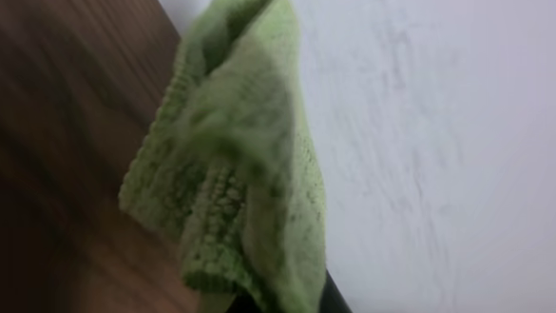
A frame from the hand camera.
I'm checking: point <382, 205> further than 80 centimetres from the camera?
No
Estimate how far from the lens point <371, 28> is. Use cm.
It's about 23.0 centimetres away.
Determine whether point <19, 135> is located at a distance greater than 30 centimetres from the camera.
No
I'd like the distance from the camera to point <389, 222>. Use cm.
Around 37.1 centimetres.
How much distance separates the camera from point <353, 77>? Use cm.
About 26.0 centimetres from the camera.
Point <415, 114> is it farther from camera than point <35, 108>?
Yes
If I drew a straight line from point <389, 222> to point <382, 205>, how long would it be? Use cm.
I get 3.2 centimetres.
